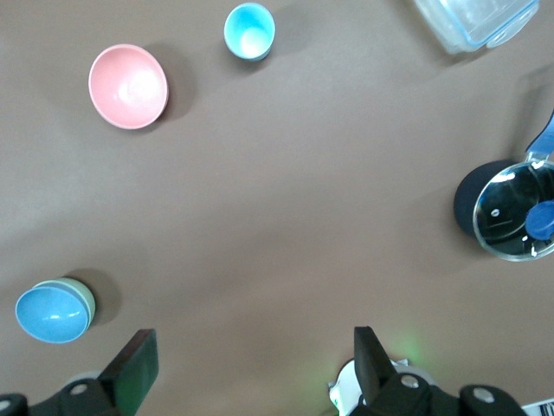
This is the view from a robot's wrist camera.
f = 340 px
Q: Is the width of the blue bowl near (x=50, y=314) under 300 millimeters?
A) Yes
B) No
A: A) Yes
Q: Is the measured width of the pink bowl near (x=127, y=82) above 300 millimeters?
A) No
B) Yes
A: A) No
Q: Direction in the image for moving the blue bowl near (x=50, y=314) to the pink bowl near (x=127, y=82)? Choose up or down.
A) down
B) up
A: B) up
